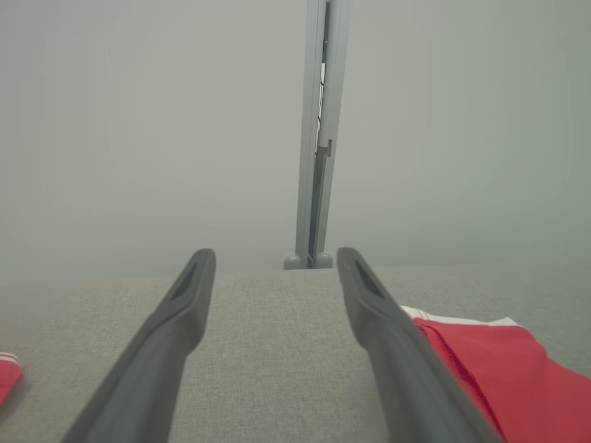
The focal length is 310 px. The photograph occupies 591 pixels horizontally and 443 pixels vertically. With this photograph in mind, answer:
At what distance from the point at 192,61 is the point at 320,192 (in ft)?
1.152

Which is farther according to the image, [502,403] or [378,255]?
[378,255]

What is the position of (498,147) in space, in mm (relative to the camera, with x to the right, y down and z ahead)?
(440, -161, 677)

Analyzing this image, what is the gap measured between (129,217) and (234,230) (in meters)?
0.220

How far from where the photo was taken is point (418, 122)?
2.101 ft

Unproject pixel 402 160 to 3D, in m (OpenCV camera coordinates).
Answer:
(0.229, -0.129, 0.668)

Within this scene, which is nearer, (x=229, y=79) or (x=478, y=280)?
(x=478, y=280)

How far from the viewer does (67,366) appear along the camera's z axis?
240mm

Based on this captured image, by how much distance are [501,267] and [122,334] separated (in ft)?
1.686

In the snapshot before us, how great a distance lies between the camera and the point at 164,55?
0.526 meters

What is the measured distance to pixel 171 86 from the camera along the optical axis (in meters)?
0.546

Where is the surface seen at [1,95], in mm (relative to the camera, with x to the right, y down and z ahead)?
(-516, -223, 501)

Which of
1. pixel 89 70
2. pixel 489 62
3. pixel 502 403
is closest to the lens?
pixel 502 403

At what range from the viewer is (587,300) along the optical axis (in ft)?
1.246

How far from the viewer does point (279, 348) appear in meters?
0.272

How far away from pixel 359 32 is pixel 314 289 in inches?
18.75

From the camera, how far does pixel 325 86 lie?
0.598 metres

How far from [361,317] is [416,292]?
0.332m

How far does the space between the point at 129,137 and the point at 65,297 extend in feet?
1.105

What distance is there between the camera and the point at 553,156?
0.697 m

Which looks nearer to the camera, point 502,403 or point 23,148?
point 502,403

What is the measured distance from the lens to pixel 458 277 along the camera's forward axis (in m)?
0.421

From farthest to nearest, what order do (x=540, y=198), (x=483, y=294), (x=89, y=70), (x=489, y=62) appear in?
(x=540, y=198), (x=489, y=62), (x=89, y=70), (x=483, y=294)
